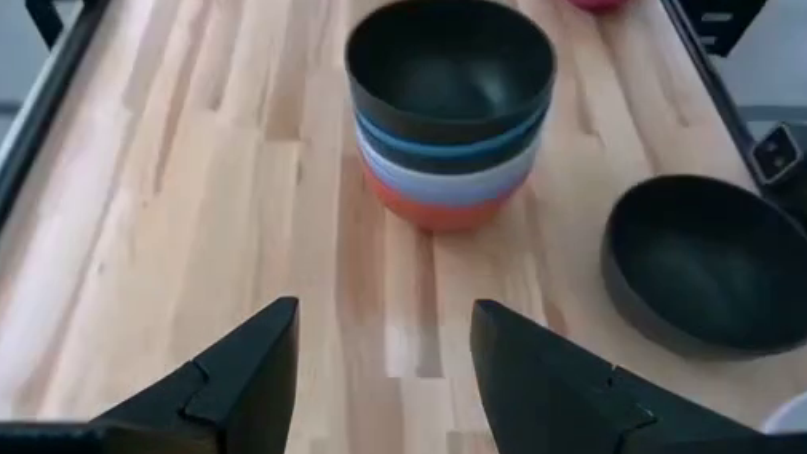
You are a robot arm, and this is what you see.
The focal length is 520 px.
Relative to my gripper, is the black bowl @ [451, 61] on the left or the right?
right
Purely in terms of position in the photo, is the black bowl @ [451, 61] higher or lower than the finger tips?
higher
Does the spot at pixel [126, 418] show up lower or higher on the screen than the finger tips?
lower
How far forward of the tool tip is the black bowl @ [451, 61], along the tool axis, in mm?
365
